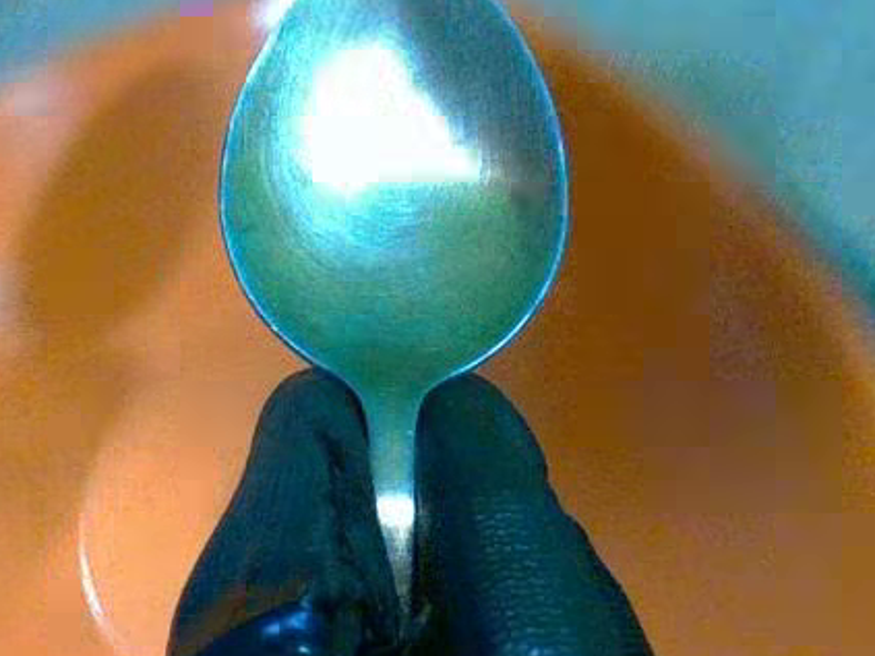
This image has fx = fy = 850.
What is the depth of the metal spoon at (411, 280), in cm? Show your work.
Real size ≈ 4.7 cm
Endpoints: (219, 198), (520, 327)
Size in pixels = √((520 − 219)² + (327 − 198)²) = 327 px
Distance = focal length × real size ÷ size in pixels = 850 × 4.7 ÷ 327 = 12.2 cm
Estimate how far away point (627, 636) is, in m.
0.063
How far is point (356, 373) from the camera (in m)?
0.110
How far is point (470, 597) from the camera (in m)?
0.065
